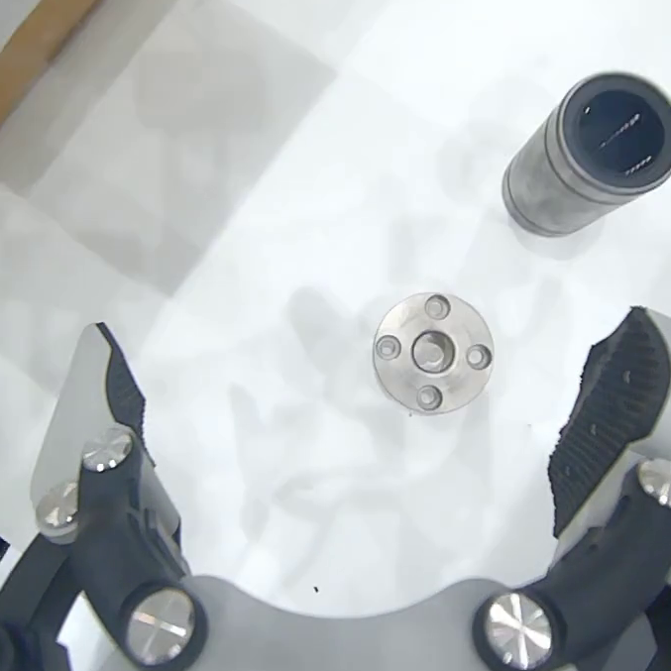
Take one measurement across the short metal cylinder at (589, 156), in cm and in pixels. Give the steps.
Physical span ≈ 4.7 cm
Endpoints: (560, 103), (617, 206)
Apparent span = √((617 − 560)² + (206 − 103)²) = 118 px
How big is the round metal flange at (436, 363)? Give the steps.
Physical span ≈ 5.8 cm
Endpoints: (414, 295), (452, 410)
Apparent span = √((452 − 414)² + (410 − 295)²) = 121 px
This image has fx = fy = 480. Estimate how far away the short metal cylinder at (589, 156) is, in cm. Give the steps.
Depth = focal length × physical span / apparent span = 480 × 4.7 / 118 = 19.1 cm
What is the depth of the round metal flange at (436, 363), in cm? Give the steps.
Depth = focal length × physical span / apparent span = 480 × 5.8 / 121 = 23.0 cm
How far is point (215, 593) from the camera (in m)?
0.063
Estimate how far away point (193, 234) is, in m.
0.250
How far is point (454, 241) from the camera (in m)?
0.250
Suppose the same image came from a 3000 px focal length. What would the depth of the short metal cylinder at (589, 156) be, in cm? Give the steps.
Depth = focal length × physical span / apparent span = 3000 × 4.7 / 118 = 119.5 cm
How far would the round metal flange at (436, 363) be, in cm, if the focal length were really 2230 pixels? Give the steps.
Depth = focal length × physical span / apparent span = 2230 × 5.8 / 121 = 106.9 cm
